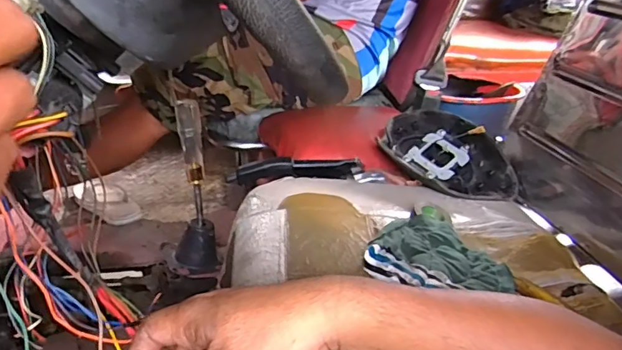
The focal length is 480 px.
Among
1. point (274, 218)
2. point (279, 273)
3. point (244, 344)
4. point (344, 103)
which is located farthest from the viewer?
point (344, 103)

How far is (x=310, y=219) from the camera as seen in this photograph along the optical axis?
0.587 metres

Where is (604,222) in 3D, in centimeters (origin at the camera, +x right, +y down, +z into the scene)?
(38.9, 6.3, 62.8)

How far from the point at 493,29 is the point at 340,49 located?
84.5cm

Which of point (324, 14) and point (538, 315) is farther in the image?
point (324, 14)

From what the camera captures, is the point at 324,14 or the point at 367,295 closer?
the point at 367,295

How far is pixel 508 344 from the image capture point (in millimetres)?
328

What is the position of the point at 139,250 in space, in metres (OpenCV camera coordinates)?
(-0.385, 0.169, 1.073)

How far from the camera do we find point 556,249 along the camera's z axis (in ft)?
1.988

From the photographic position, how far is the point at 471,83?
1219 millimetres

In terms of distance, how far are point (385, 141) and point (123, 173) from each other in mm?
895

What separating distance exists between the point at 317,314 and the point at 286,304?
2.2cm

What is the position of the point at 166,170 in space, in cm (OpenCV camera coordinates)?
(-42.5, -1.3, 141.1)

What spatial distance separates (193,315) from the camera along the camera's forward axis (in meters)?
0.320

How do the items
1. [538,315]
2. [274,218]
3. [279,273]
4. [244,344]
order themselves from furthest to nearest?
[274,218] > [279,273] > [538,315] > [244,344]

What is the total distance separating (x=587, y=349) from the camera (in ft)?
1.074

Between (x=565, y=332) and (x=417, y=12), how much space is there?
0.870 meters

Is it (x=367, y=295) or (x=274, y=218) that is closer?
(x=367, y=295)

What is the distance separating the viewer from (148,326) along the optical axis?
0.337 m

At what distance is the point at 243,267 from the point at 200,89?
0.476 m

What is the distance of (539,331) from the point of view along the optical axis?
33.3 cm

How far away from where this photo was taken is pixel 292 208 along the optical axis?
617 millimetres

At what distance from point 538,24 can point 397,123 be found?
2.792 ft
